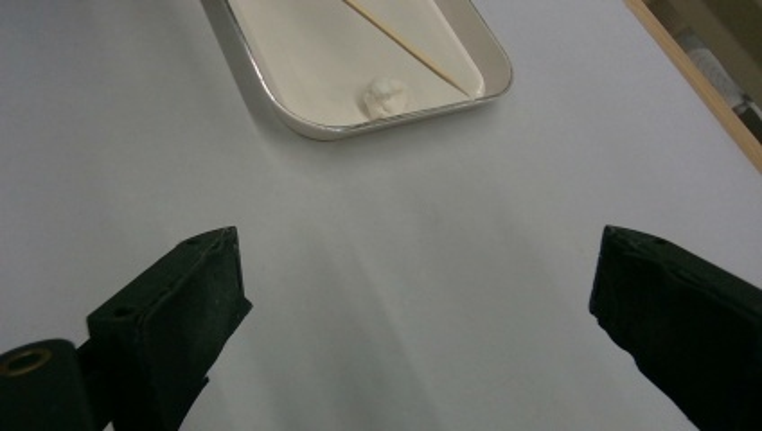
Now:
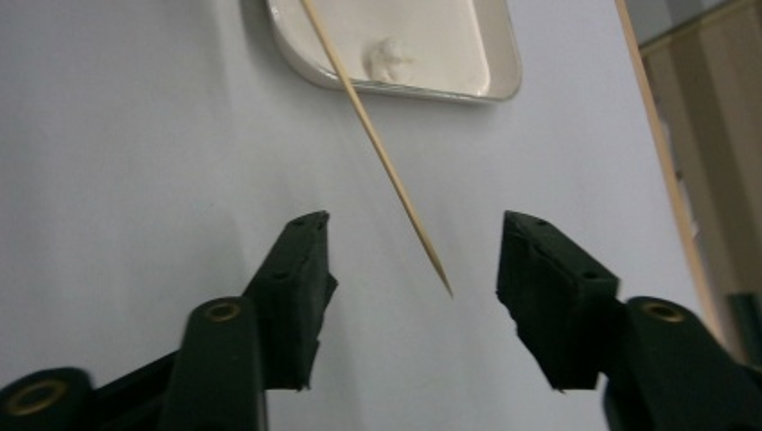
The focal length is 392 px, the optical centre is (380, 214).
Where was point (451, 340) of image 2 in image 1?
[521, 333]
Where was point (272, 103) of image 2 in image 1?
[291, 168]
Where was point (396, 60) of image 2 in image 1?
[386, 95]
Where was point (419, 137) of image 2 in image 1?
[431, 154]
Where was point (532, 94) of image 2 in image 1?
[530, 77]
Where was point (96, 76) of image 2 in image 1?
[149, 194]
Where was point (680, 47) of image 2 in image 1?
out of view
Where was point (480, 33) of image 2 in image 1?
[460, 42]
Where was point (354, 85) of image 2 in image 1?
[357, 129]
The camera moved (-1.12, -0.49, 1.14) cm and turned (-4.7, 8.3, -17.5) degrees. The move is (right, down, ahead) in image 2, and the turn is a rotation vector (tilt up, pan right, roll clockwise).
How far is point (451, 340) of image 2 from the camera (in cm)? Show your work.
In image 1: (521, 333)
Lens distortion: small
Corrected for the turn = (521, 333) rotated by (4.7, -8.3, 17.5) degrees = (423, 322)
Shift in x = 423 - 451 = -28 px
Pixels from centre = 423 - 380 = 43 px
Depth = (focal length * move right - pixels from centre * move ahead) / shift = (392 * (-1.12) - 43 * 1.14) / (-28) = (-439.04 - 49.02) / (-28) = -488.06 / (-28) = 17.4 cm
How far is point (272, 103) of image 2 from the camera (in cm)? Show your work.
In image 1: (291, 168)
Lens distortion: small
Corrected for the turn = (291, 168) rotated by (4.7, -8.3, 17.5) degrees = (252, 98)
Shift in x = 252 - 272 = -20 px
Pixels from centre = 252 - 380 = -128 px
Depth = (focal length * move right - pixels from centre * move ahead) / shift = (392 * (-1.12) - (-128) * 1.14) / (-20) = (-439.04 - (-145.92)) / (-20) = -293.12 / (-20) = 14.7 cm
